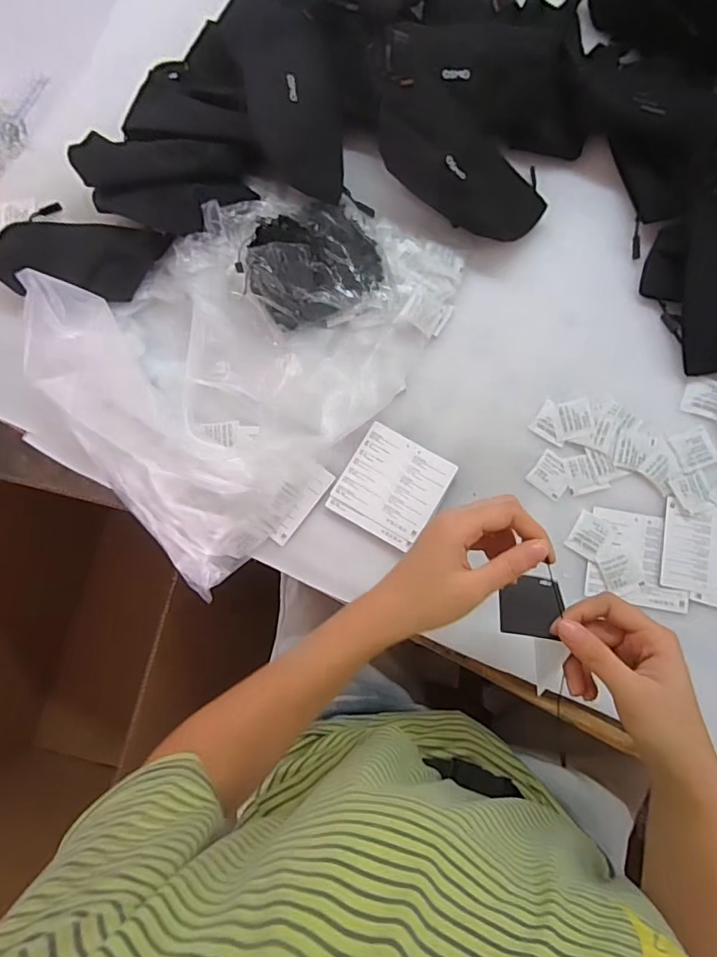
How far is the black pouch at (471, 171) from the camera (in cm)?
54.5
